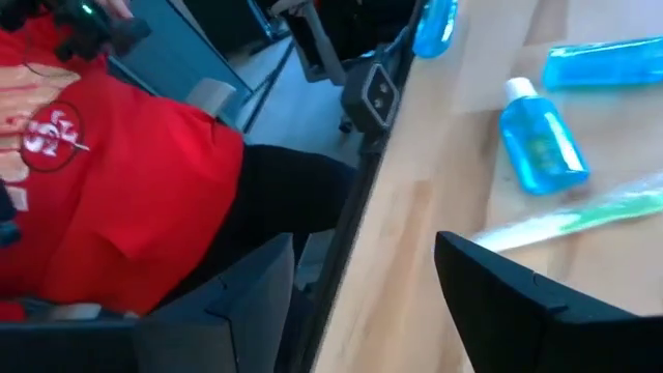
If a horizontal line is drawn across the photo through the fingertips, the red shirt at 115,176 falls above it.
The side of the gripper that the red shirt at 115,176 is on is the left.
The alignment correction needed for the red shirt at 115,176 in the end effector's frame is 27.7 centimetres to the left and 7.3 centimetres down.
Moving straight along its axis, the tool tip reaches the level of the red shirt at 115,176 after 27.8 centimetres.
